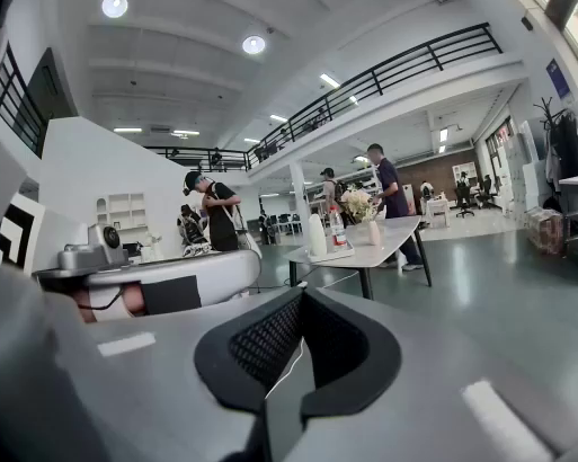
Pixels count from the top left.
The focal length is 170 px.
Q1. Give the pixel coordinates of the flowers.
A1. column 358, row 203

